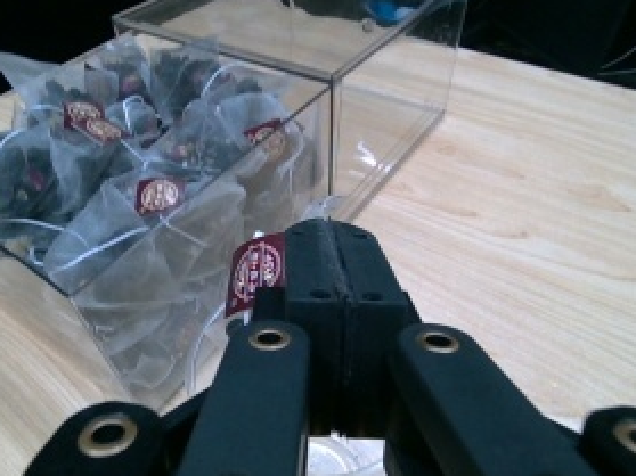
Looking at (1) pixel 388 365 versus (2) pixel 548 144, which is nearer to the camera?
(1) pixel 388 365

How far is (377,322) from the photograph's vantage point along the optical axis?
8.3 centimetres

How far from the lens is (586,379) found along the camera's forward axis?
0.245m

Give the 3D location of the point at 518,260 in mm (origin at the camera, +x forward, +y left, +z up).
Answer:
(301, -118, -14)

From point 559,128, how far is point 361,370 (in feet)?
1.260

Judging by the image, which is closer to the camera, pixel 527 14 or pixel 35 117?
pixel 35 117

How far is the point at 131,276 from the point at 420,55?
23.5cm

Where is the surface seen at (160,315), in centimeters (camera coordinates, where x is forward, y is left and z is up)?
(19.7, 6.4, -3.2)

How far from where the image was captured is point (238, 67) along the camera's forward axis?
0.834 ft

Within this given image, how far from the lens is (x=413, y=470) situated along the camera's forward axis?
7.5 cm

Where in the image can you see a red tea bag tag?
(258, 272)

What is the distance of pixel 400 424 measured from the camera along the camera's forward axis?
0.258 ft

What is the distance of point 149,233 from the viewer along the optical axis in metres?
0.173

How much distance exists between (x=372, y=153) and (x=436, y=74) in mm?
94

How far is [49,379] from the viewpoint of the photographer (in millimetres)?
236

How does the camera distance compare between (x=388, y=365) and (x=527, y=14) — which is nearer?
(x=388, y=365)

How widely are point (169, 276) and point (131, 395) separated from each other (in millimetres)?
55

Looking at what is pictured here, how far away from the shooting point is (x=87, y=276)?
0.169m
